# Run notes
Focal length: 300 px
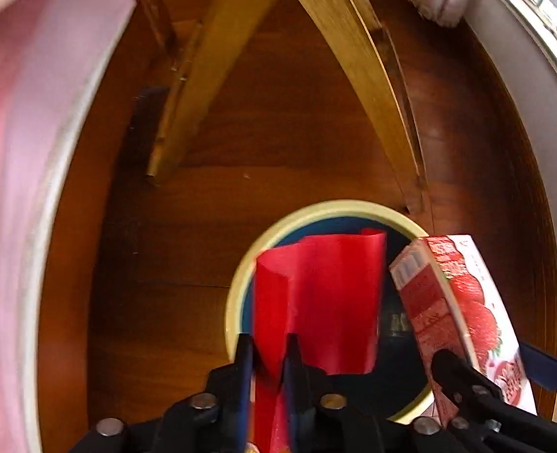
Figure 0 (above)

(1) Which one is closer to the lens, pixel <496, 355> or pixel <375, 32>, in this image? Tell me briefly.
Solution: Pixel <496, 355>.
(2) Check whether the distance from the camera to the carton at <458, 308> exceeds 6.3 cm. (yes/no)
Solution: Yes.
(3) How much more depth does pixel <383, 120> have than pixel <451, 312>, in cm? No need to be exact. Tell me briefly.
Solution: Pixel <383, 120> sits 19 cm further back.
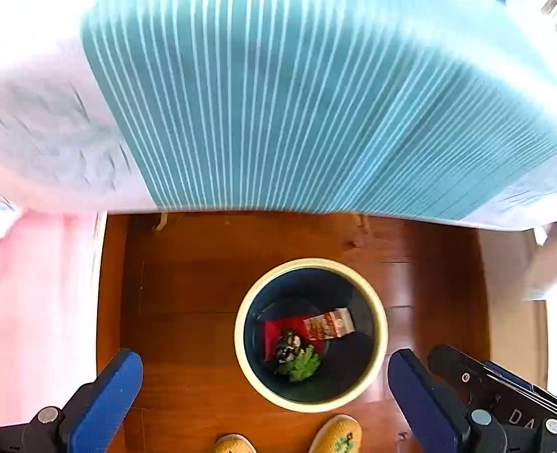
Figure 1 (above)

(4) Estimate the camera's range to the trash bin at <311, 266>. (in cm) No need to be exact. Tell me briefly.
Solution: The trash bin at <311, 266> sits about 47 cm away.
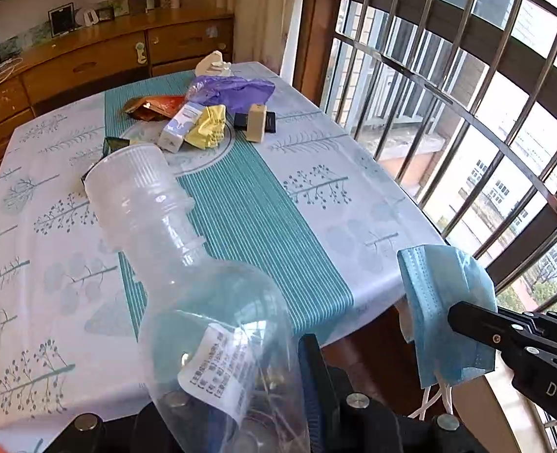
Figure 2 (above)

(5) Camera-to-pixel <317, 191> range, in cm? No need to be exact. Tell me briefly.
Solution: The depth is 42 cm.
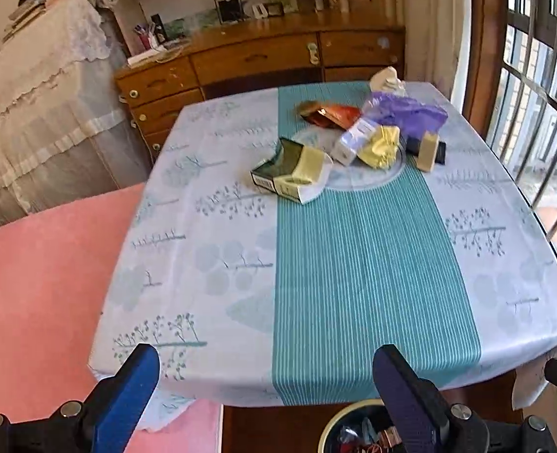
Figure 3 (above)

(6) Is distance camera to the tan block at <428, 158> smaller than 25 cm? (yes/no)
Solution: No.
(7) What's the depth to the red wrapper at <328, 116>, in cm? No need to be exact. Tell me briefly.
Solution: Roughly 52 cm.
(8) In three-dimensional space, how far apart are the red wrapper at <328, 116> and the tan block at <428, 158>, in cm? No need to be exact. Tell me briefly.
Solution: Straight line: 19 cm.
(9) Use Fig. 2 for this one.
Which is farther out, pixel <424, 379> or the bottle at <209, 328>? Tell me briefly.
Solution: Pixel <424, 379> is the farther one.
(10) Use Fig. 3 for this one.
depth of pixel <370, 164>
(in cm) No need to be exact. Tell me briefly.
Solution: The depth is 44 cm.
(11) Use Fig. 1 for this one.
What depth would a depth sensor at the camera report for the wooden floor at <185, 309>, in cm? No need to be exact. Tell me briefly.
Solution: 64 cm from the camera.
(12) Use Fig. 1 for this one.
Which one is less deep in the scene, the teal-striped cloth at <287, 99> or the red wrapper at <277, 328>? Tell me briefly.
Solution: Closer: the teal-striped cloth
